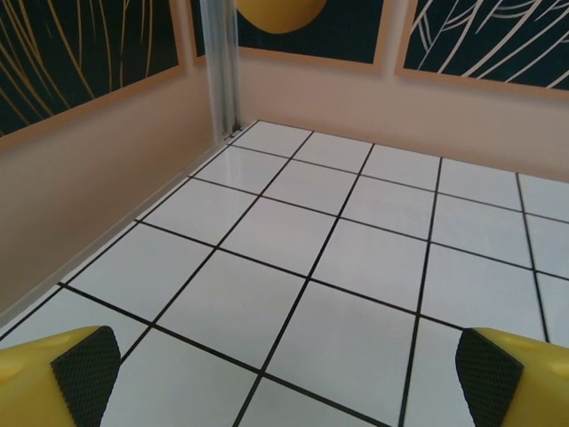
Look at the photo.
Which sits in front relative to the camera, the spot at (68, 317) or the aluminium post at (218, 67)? the spot at (68, 317)
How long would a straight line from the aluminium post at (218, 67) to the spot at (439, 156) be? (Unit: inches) 14.4 inches
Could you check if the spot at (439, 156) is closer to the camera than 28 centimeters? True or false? false
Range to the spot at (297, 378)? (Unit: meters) 0.255 meters
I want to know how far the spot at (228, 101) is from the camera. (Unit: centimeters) 58.7 centimeters
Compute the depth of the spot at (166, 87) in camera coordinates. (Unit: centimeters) 47.4 centimeters
